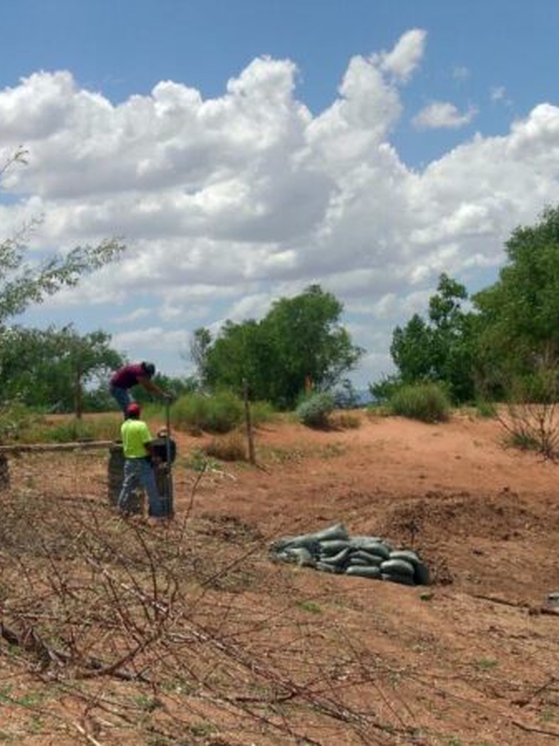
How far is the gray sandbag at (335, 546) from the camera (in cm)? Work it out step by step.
Edge pixels: (318, 549), (349, 543)
Real size ~ 35.3 cm
Apparent size = sqrt((349 - 318)**2 + (549 - 543)**2) = 32 px
Focal length ~ 1360 px
Depth = focal length * real size / apparent size = 1360 * 35.3 / 32 = 1500.2 cm
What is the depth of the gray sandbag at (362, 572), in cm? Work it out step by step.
Edge pixels: (346, 570), (380, 573)
Real size ~ 37.3 cm
Apparent size = sqrt((380 - 346)**2 + (573 - 570)**2) = 34 px
Depth = focal length * real size / apparent size = 1360 * 37.3 / 34 = 1492.0 cm
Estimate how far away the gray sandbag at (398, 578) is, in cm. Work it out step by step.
Edge pixels: (380, 575), (415, 582)
Real size ~ 38.3 cm
Apparent size = sqrt((415 - 380)**2 + (582 - 575)**2) = 36 px
Depth = focal length * real size / apparent size = 1360 * 38.3 / 36 = 1446.9 cm
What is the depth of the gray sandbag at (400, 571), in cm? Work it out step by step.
Edge pixels: (380, 566), (416, 575)
Real size ~ 41.3 cm
Apparent size = sqrt((416 - 380)**2 + (575 - 566)**2) = 37 px
Depth = focal length * real size / apparent size = 1360 * 41.3 / 37 = 1518.1 cm
